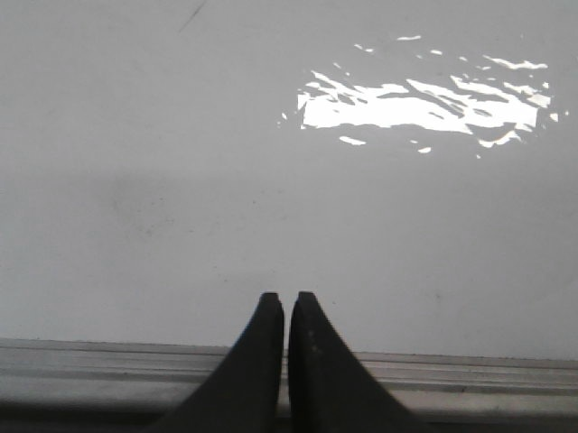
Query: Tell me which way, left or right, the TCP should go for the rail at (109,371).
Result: left
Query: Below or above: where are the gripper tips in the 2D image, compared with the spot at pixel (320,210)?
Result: below
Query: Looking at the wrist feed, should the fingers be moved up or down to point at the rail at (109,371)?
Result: down
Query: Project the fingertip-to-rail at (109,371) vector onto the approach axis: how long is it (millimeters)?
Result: approx. 20 millimetres
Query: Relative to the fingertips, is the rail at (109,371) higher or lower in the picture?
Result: lower
